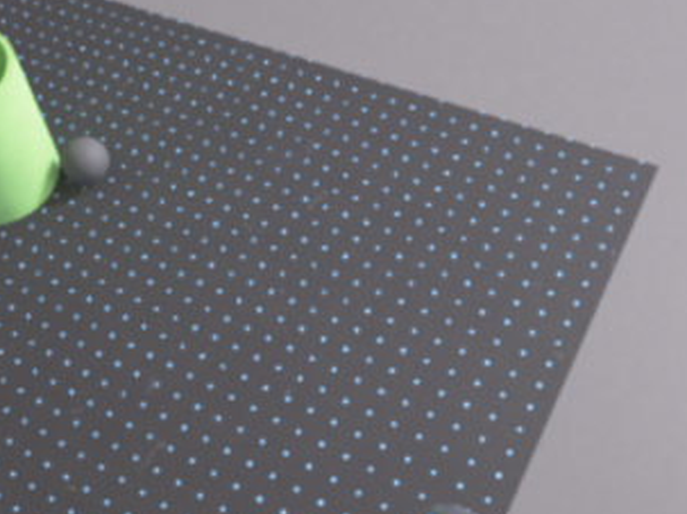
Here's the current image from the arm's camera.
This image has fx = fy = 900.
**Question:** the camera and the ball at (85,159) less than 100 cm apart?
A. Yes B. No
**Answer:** A. Yes

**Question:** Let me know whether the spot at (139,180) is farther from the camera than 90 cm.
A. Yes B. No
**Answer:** B. No

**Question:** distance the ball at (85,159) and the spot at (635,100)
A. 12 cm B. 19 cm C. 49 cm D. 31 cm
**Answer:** D. 31 cm

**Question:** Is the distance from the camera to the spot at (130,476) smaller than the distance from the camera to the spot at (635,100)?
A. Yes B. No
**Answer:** A. Yes

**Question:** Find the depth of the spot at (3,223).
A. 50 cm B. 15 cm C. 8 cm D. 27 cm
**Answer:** A. 50 cm

